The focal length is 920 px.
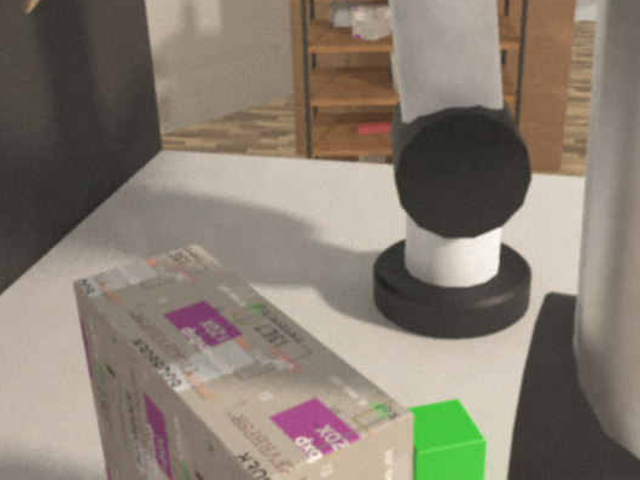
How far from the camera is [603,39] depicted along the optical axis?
0.782 feet

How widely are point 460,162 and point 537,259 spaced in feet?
0.711

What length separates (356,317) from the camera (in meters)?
0.773

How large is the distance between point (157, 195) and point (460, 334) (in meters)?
0.430

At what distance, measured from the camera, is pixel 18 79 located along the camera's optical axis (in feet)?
2.744

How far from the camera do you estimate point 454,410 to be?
1.909 feet

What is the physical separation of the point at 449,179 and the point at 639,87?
0.458 m

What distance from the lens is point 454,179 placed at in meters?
0.684

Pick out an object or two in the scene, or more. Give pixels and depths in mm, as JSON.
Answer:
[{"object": "cube", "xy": [446, 454], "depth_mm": 552}]

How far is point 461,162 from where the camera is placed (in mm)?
678

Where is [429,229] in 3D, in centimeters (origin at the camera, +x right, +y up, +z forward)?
(8.4, 0.8, 70.3)

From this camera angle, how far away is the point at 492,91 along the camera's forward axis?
68.3 cm

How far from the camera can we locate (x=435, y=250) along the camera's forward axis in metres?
0.734

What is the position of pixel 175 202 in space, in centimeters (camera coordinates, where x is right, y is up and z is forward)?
(-15.8, 4.1, 100.0)

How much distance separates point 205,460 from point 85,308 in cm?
11.1
